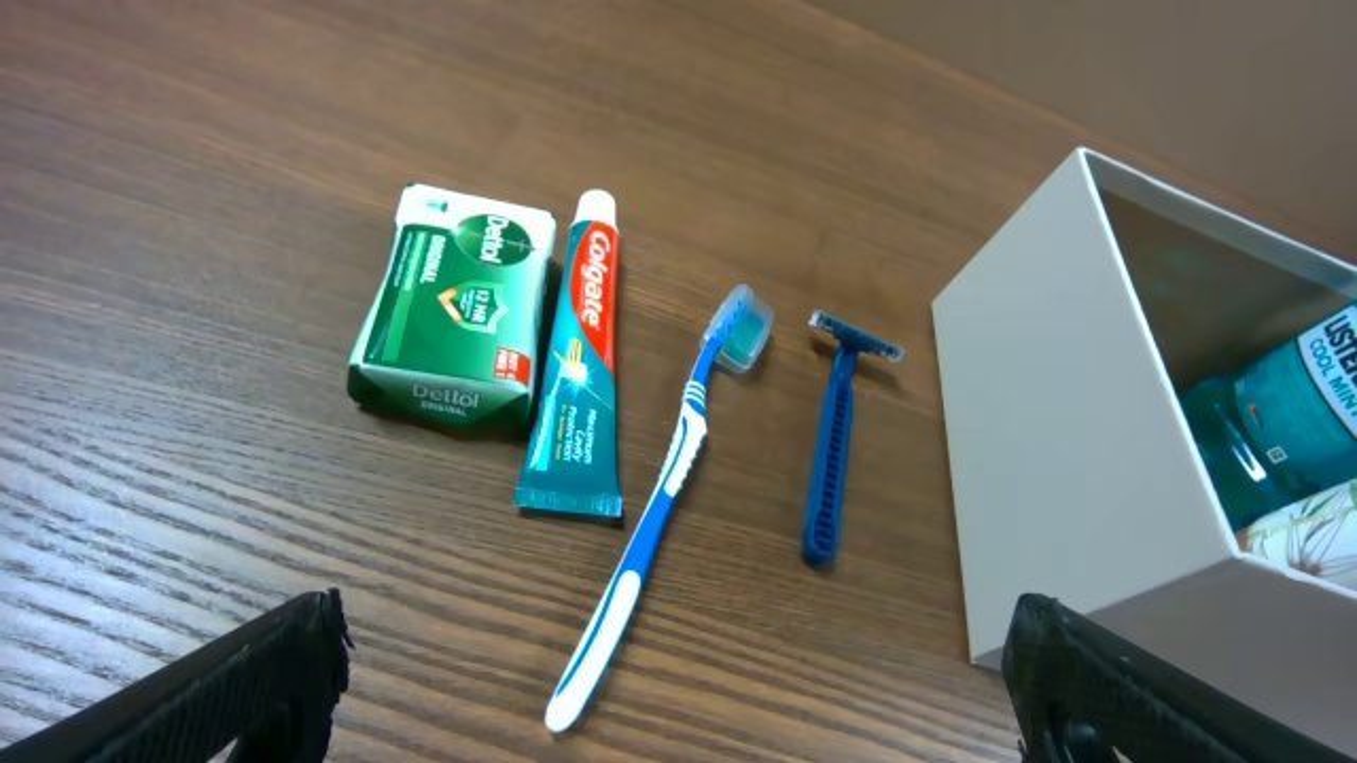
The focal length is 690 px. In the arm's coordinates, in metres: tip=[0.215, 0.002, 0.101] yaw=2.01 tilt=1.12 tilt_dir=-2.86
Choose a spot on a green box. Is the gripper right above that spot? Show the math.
Green box: pixel (456, 308)
Where the gripper would land: (540, 753)
Gap right in the picture: about -0.048 m
Gap up in the picture: about 0.123 m
Picture right, in the arm's axes = (cos(yaw), sin(yaw)) = (cos(2.01), sin(2.01)) = (-0.425, 0.905)
Picture up, in the arm's axes = (-sin(yaw), cos(yaw)) = (-0.905, -0.425)
Move = gap right * picture right + gap up * picture up = -0.048 * (-0.425, 0.905) + 0.123 * (-0.905, -0.425) = (-0.091, -0.096) m
New position = tip + move = (0.215, 0.002) + (-0.091, -0.096) = (0.124, -0.094) m
Distance to move = sqrt((-0.091)^2 + (-0.096)^2) = 0.132 m
Lined up (within 0.02 m)? 0.132 >= 0.02, so no
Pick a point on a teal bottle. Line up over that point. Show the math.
Teal bottle: pixel (1273, 414)
Where the gripper would land: (540, 753)
Gap right in the picture: about 0.299 m
Gap up in the picture: about 0.143 m
Picture right, in the arm's axes = (cos(yaw), sin(yaw)) = (cos(2.01), sin(2.01)) = (-0.425, 0.905)
Picture up, in the arm's axes = (-sin(yaw), cos(yaw)) = (-0.905, -0.425)
Move = gap right * picture right + gap up * picture up = 0.299 * (-0.425, 0.905) + 0.143 * (-0.905, -0.425) = (-0.256, 0.210) m
New position = tip + move = (0.215, 0.002) + (-0.256, 0.210) = (-0.041, 0.212) m
Distance to move = sqrt((-0.256)^2 + 0.210^2) = 0.331 m
Lined up before moving (within 0.02 m)? 0.331 >= 0.02, so no
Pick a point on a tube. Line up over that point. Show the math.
Tube: pixel (575, 363)
Where the gripper would land: (540, 753)
Gap right in the picture: about -0.007 m, ignoring height (the point only appears right of the landing spot because of the viewpoint)
Gap up in the picture: about 0.120 m
Picture right, in the arm's axes = (cos(yaw), sin(yaw)) = (cos(2.01), sin(2.01)) = (-0.425, 0.905)
Picture up, in the arm's axes = (-sin(yaw), cos(yaw)) = (-0.905, -0.425)
Move = gap right * picture right + gap up * picture up = -0.007 * (-0.425, 0.905) + 0.120 * (-0.905, -0.425) = (-0.106, -0.057) m
New position = tip + move = (0.215, 0.002) + (-0.106, -0.057) = (0.109, -0.055) m
Distance to move = sqrt((-0.106)^2 + (-0.057)^2) = 0.120 m
Lined up before moving (within 0.02 m)? 0.120 >= 0.02, so no
